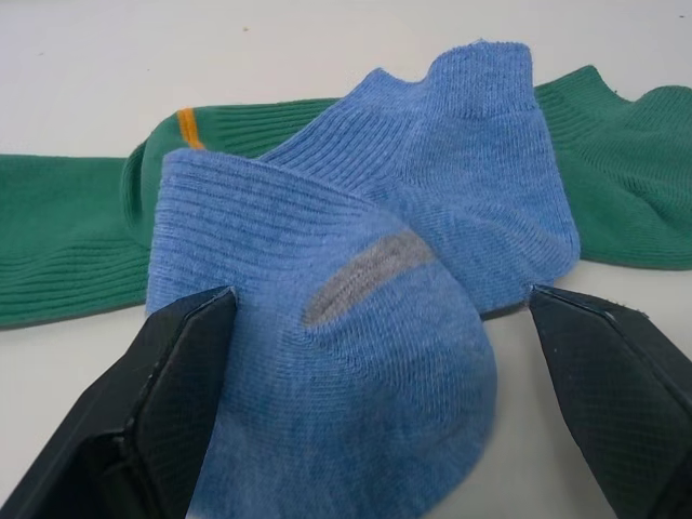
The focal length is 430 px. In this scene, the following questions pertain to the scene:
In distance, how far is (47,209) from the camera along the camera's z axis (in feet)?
0.474

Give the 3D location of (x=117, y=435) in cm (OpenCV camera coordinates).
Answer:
(-3.0, 2.3, 5.6)

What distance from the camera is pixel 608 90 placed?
164 millimetres

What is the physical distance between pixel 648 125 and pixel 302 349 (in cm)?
14.2

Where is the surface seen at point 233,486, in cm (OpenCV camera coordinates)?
(-2.3, 4.6, 8.5)

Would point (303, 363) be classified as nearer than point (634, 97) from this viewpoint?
Yes

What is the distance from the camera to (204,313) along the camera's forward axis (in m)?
0.080

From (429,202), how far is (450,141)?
0.075ft

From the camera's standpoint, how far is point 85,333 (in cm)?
12.4

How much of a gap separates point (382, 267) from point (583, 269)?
2.82 inches

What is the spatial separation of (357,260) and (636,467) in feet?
0.203

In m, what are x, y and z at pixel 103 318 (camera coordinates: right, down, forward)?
(-0.073, 0.018, 0.126)

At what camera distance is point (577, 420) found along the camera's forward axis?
79 millimetres

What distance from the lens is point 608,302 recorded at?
81 mm

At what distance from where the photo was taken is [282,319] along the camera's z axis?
9.6cm

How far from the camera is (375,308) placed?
0.091 m

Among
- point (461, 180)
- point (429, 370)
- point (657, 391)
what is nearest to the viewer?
point (657, 391)

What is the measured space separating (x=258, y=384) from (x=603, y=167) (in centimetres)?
13.1

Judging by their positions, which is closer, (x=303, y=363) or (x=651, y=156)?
(x=303, y=363)

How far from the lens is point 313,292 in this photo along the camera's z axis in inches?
3.80

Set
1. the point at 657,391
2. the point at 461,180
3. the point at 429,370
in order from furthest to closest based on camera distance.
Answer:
the point at 461,180 > the point at 429,370 > the point at 657,391

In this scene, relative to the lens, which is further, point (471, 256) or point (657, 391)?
point (471, 256)
